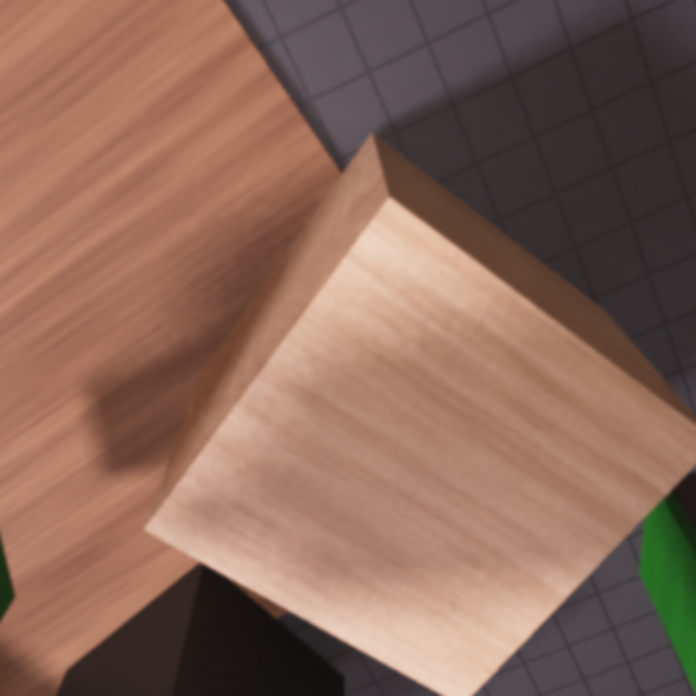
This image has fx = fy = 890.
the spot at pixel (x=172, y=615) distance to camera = 17 cm
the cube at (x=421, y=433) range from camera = 11 cm
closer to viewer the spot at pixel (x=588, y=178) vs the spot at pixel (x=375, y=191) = the spot at pixel (x=375, y=191)
